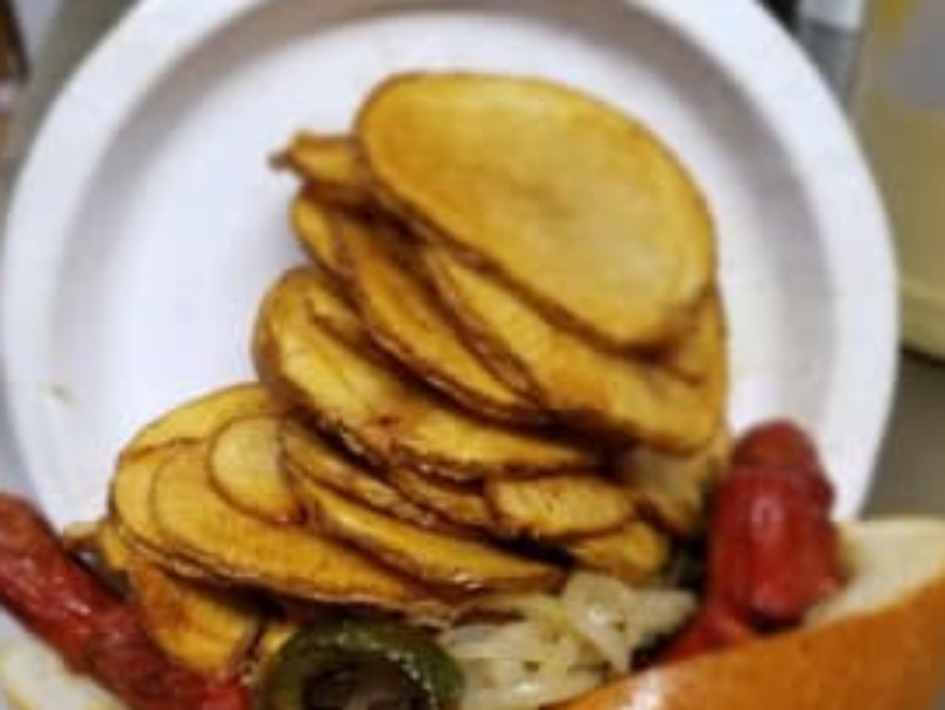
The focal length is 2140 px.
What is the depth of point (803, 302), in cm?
48.3
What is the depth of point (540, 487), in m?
0.378
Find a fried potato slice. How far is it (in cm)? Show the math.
Pixel: (547, 197)
Opposite edges: (372, 96), (708, 288)
Apparent span = sqrt((708 - 372)^2 + (288 - 96)^2) = 387 px
Real span: about 7.0 cm
Distance from the camera = focal length * real span / apparent span = 2140 * 7.0 / 387 = 38.7 cm
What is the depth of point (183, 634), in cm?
40.1
